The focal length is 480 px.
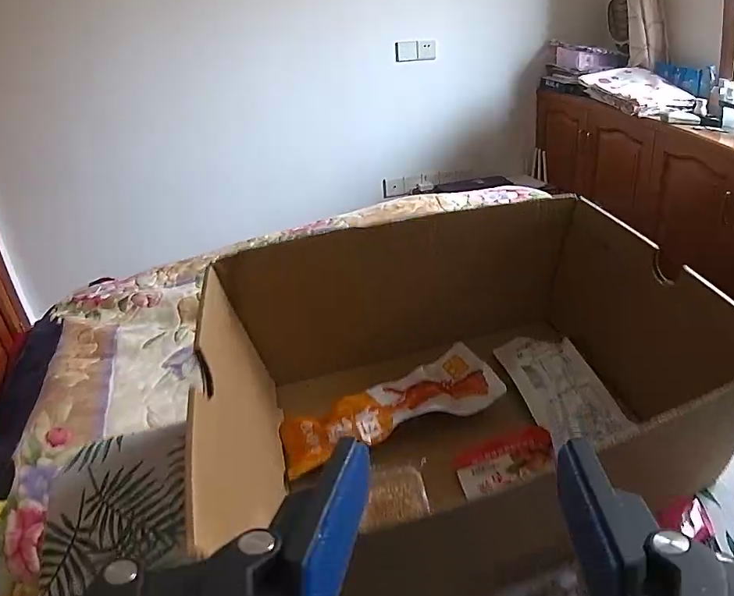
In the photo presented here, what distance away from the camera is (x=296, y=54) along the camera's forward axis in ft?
5.615

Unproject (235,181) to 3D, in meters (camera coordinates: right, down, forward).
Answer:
(-0.558, -0.480, 1.908)

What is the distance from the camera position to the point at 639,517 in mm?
73

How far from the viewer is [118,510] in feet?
0.999

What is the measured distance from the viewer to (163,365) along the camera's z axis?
2.829 feet

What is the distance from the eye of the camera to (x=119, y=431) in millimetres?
691

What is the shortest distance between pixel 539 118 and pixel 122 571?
2315 mm

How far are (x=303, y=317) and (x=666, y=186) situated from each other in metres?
1.533

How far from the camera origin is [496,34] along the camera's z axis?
1.836 meters

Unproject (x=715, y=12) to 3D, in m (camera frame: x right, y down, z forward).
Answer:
(1.255, -1.157, 1.240)

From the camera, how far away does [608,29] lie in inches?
73.56

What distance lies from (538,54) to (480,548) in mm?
2248

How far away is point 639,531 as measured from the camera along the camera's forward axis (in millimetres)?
69

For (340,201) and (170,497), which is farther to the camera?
(340,201)

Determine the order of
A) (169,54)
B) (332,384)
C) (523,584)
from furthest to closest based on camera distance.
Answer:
(169,54), (332,384), (523,584)

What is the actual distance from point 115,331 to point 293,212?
3.928 feet

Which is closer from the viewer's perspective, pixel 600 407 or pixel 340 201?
pixel 600 407

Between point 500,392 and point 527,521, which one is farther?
point 500,392

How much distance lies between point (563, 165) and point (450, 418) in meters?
1.943

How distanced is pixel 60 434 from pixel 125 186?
4.599ft

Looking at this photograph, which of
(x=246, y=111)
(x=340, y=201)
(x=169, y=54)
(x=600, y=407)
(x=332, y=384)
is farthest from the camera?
(x=340, y=201)

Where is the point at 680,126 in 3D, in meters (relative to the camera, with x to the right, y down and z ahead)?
(1.005, -0.599, 1.272)

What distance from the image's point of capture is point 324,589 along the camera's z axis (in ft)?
0.247
